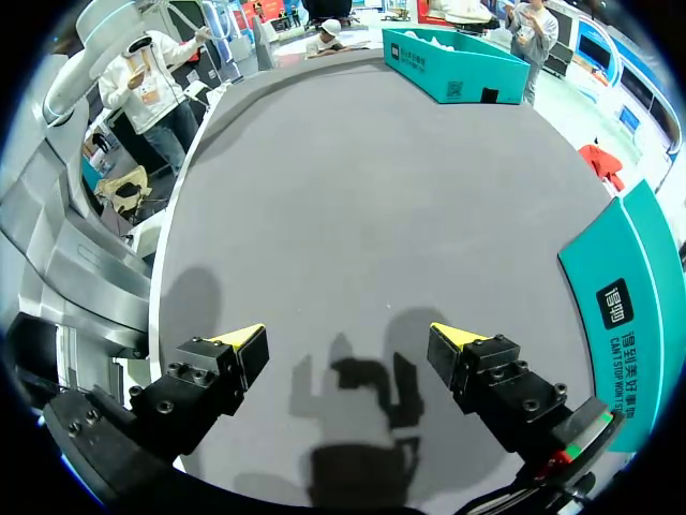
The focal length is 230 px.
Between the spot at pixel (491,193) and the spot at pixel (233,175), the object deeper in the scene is the spot at pixel (233,175).
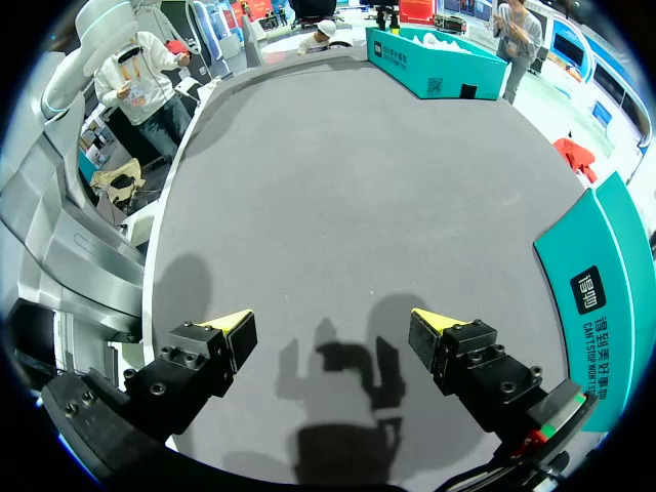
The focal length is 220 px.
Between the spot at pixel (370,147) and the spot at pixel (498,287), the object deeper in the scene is the spot at pixel (370,147).
